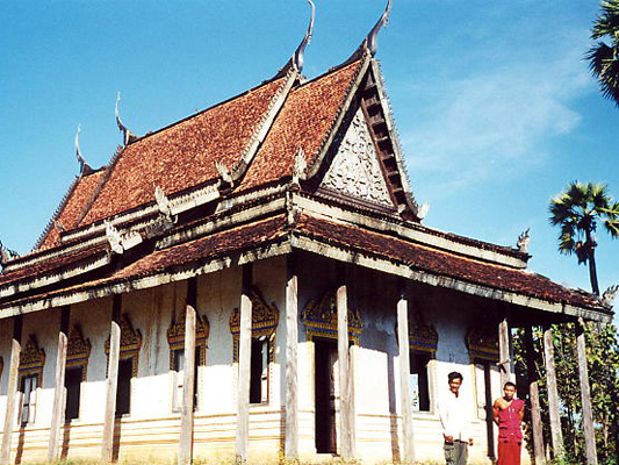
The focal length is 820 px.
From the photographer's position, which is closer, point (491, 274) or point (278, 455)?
point (278, 455)

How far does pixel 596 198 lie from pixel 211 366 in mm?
22908

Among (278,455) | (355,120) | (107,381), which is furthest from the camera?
(355,120)

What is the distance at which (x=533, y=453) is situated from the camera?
17.9m

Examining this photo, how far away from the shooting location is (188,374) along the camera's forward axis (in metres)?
14.1

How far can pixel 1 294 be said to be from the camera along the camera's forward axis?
18078 mm

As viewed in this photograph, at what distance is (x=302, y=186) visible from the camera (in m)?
16.5

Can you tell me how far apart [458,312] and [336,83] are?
19.7 feet

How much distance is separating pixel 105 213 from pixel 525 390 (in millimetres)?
11598

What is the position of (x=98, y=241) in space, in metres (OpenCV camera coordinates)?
(-5.38, 0.22, 20.70)

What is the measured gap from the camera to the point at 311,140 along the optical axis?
690 inches

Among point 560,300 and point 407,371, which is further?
point 560,300

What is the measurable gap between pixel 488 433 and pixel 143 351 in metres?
7.33

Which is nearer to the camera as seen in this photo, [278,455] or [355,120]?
[278,455]

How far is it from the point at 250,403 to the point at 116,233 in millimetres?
4416

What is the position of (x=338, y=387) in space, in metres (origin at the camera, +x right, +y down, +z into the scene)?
(0.50, 2.68, 14.13)

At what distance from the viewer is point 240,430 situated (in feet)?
41.7

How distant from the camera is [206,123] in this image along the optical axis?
22.2m

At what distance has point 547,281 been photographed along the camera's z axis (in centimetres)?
1862

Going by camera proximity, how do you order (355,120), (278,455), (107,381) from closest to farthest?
(278,455), (107,381), (355,120)

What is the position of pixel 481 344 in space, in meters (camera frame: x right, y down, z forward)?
(3.70, 2.42, 17.66)

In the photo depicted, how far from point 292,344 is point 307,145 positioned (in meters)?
6.11

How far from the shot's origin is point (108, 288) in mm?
15261
